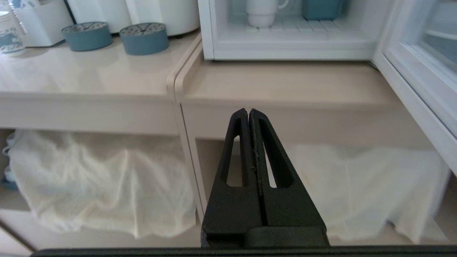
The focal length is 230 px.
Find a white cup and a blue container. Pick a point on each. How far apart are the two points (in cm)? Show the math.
White cup: pixel (259, 11), depth: about 50.9 cm
Blue container: pixel (316, 13), depth: about 54.7 cm
Difference across the image: about 14.1 cm
Depth difference = 54.7 - 50.9 = 3.8 cm
Distance = sqrt(difference across the image^2 + depth difference^2) = sqrt(14.1^2 + 3.8^2) = 14.6 cm
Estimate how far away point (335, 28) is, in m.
0.512
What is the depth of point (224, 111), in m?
0.430
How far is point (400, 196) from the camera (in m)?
0.642
